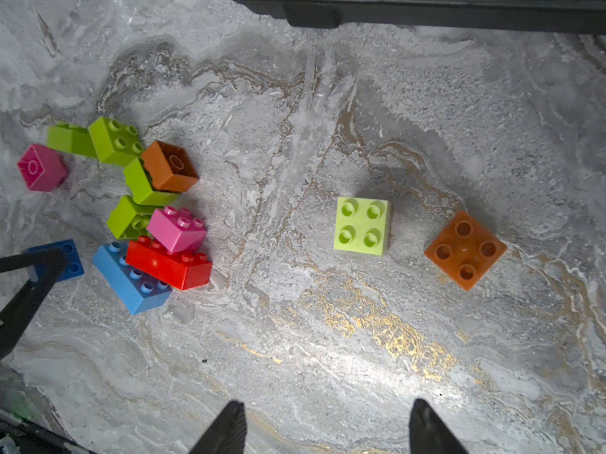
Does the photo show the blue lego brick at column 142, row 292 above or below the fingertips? above
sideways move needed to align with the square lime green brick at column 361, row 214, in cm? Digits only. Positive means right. 1.8
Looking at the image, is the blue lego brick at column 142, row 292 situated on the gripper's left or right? left
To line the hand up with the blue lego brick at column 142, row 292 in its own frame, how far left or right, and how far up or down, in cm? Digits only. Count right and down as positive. [-16.0, 5.9]
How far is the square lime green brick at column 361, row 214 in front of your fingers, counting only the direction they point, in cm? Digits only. 11.2
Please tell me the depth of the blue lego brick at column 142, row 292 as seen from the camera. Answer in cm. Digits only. 25.6
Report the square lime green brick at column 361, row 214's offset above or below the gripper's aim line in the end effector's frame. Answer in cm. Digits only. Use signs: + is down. -2.2
